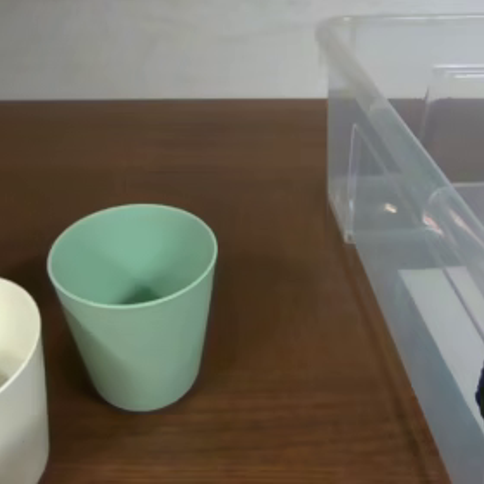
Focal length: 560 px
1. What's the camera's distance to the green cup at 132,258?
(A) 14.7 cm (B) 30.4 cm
B
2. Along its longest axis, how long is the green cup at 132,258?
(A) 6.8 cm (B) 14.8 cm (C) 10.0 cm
C
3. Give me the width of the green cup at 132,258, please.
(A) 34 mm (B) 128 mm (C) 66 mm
C
